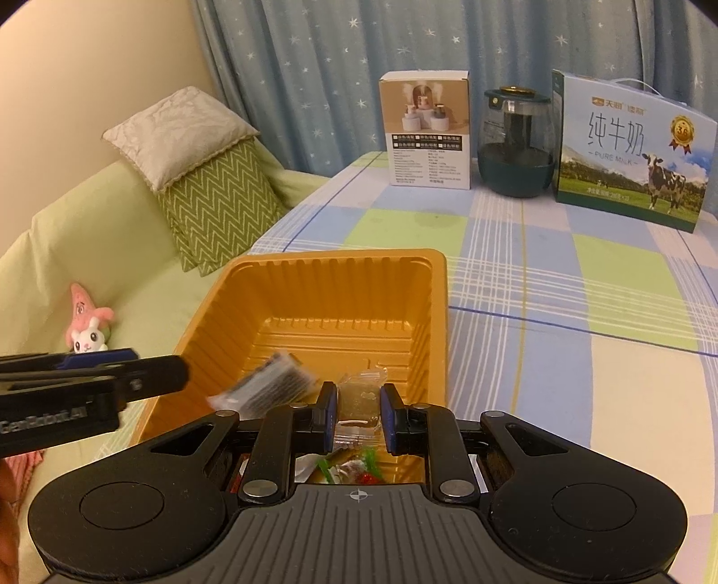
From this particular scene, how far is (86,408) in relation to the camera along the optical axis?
3.28 inches

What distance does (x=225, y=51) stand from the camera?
0.994 metres

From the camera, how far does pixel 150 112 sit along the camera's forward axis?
0.878 meters

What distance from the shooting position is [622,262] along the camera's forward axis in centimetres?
32.1

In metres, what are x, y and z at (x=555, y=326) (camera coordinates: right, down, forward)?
(0.188, 0.015, 0.281)

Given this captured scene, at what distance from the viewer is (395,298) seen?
1.007 feet

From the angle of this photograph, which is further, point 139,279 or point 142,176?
point 139,279

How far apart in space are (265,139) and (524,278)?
1277 millimetres

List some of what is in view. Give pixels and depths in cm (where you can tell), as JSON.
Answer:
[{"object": "orange plastic tray", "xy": [340, 287], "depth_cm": 31.4}, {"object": "clear wrapped snack", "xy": [359, 404]}, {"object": "pink plush toy", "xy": [84, 323], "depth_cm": 85.0}]

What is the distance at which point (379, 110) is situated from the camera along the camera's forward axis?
2.801 feet

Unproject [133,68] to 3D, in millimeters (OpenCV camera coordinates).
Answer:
(-908, -979, 855)

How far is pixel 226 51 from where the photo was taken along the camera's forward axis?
3.262ft

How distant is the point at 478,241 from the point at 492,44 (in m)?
0.545

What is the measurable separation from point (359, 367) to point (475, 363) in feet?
0.332

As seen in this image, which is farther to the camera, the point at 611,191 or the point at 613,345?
the point at 611,191

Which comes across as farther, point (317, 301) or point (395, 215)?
point (395, 215)

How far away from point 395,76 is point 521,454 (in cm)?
52.9

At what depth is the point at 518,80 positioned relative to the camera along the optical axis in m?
0.560
